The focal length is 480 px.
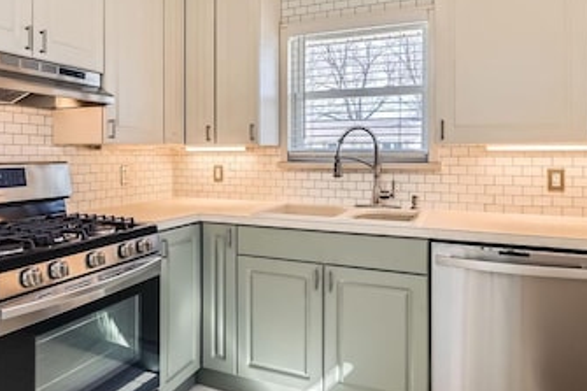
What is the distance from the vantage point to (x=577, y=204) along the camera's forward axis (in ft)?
8.40

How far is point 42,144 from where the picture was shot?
7.80 feet

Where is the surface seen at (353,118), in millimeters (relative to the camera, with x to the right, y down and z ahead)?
(368, -501, 3036)

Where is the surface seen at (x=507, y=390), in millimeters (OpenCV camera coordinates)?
(869, 788, 2124)

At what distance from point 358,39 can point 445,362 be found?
190 centimetres

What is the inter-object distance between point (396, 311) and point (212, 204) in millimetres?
1378

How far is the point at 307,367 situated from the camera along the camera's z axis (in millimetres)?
2439

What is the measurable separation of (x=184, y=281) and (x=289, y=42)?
167cm

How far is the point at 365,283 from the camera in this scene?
2296mm

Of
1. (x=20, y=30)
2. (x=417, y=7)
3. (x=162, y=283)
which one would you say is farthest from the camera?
(x=417, y=7)

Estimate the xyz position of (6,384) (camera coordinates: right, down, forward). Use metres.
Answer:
(-0.89, 0.58, 1.48)

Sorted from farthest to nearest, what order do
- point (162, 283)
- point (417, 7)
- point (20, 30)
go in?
point (417, 7) > point (162, 283) > point (20, 30)

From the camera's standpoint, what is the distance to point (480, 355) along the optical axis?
215cm

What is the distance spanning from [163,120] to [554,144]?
209 centimetres

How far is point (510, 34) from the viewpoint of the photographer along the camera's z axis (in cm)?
229

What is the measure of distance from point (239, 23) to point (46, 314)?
2.00 m

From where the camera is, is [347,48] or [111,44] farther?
[347,48]

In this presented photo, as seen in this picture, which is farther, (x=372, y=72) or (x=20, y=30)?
(x=372, y=72)

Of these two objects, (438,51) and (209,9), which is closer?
(438,51)

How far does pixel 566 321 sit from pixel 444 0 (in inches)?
61.0

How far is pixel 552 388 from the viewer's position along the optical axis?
2.07 m

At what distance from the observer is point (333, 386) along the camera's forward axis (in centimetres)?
240

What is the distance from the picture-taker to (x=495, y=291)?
2.10 metres
